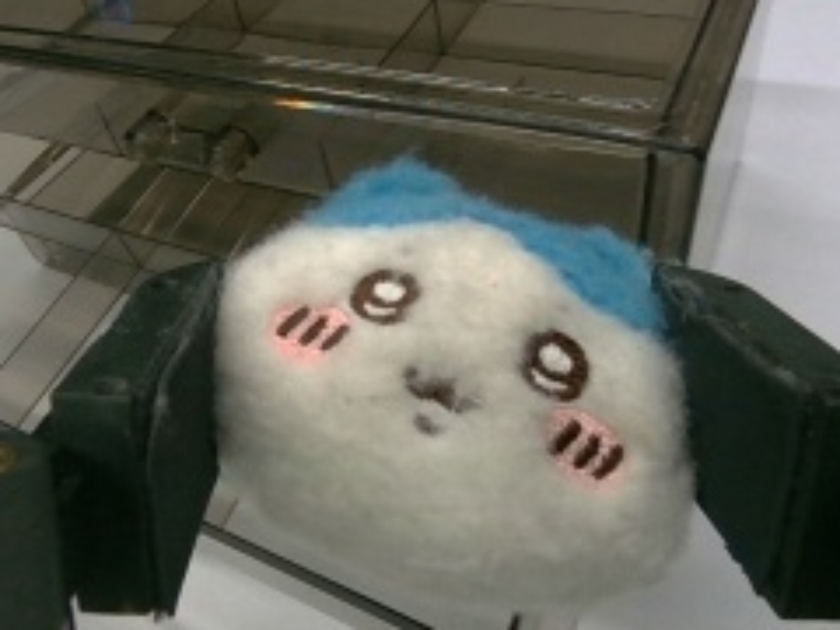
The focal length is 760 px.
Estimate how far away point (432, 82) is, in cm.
15.5
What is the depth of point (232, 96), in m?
0.174
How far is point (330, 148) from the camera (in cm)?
17.1
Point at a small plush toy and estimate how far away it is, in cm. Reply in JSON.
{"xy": [449, 397], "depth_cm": 7.1}
